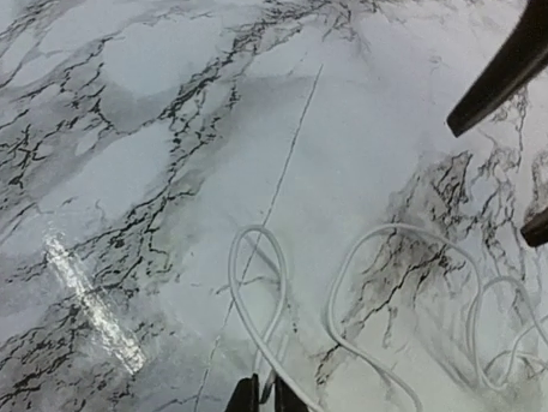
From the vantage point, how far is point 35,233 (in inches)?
4.56

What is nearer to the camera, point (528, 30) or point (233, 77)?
point (528, 30)

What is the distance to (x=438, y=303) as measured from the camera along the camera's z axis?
0.474 feet

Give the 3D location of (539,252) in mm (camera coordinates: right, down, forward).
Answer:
(132, 25, 172)

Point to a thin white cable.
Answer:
[284,284]

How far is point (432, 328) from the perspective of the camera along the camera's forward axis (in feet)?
0.46

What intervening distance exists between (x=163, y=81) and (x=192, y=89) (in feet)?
0.04

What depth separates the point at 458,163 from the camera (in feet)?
0.60

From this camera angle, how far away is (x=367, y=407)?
120 mm

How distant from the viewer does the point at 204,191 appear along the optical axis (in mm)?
140

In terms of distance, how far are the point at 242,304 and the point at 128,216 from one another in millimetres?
47

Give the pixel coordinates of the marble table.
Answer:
(113, 69)

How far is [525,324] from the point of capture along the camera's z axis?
151mm

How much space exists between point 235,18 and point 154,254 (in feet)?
0.41

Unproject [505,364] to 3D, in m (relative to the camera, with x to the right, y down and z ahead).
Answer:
(0.095, 0.066, 0.140)

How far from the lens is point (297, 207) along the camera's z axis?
147mm

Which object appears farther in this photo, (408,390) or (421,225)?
(421,225)

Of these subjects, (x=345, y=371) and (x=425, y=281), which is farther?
(x=425, y=281)

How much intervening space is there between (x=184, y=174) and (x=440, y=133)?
0.414ft
